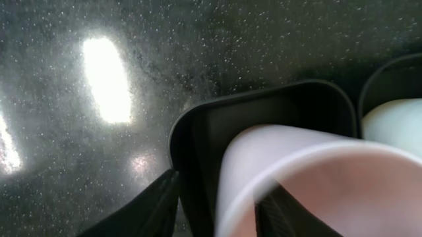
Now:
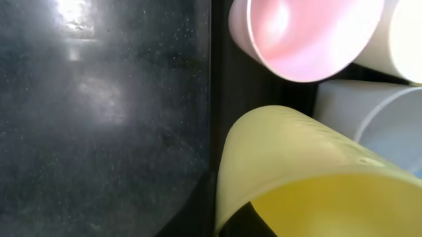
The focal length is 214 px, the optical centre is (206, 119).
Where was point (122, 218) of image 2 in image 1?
out of view
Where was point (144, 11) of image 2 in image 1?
[121, 186]
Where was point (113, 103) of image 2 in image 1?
out of view
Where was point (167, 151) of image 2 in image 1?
out of view
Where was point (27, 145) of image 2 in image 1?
out of view
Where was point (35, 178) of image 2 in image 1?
out of view
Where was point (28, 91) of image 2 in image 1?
out of view
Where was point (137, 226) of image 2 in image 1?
out of view
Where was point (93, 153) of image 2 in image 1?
out of view
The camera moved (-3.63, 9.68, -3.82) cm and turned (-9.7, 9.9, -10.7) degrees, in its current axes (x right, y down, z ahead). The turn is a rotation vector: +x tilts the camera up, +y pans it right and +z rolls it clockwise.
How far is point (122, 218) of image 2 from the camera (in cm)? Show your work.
Same point in image 1: out of view, so can't triangulate
Depth ≈ 24.3 cm
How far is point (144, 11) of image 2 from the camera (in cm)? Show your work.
Same point in image 1: (121, 186)
Lens distortion: small
Without the rotation = (121, 186) rotated by (9.7, -9.9, 10.7) degrees = (70, 131)
Disparity in y = 131 - 11 = 120 px
Pixels from centre = 131 - 119 = 12 px
Depth = (focal length * move down - pixels from centre * move ahead) / disparity = (214 * 9.68 - 12 * (-3.82)) / 120 = (2071.52 - (-45.84)) / 120 = 2117.36 / 120 = 17.6 cm
